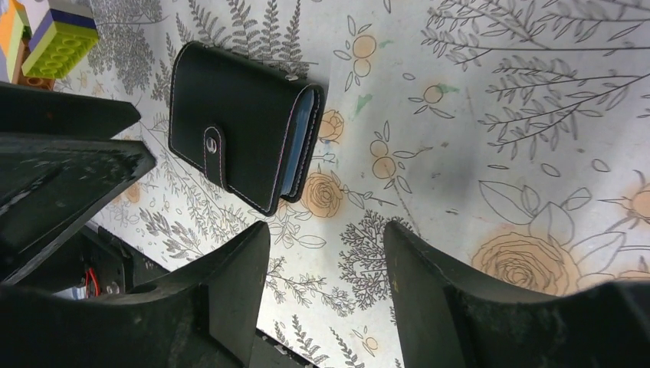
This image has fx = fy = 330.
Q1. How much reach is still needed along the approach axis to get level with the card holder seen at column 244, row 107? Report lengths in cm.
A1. 7 cm in the pointing direction.

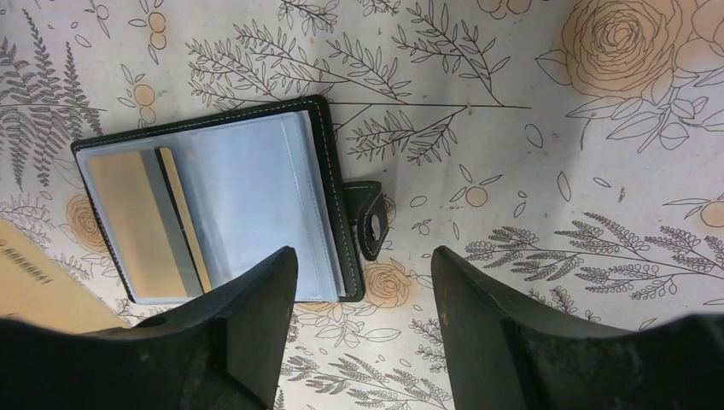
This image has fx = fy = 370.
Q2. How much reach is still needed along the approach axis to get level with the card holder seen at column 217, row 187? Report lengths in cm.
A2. 5 cm in the pointing direction.

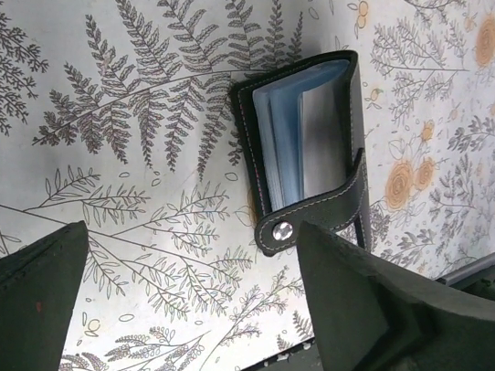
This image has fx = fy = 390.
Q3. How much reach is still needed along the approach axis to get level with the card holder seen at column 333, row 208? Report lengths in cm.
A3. 3 cm in the pointing direction.

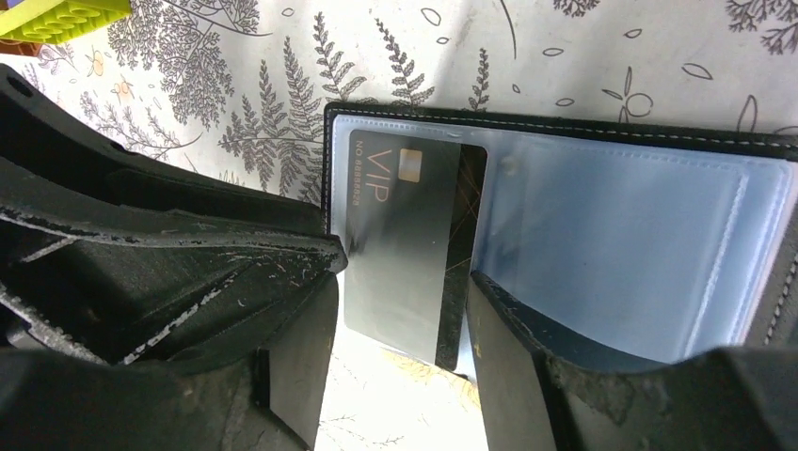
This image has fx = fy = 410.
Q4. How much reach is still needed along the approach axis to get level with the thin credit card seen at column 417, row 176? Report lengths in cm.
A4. 3 cm in the pointing direction.

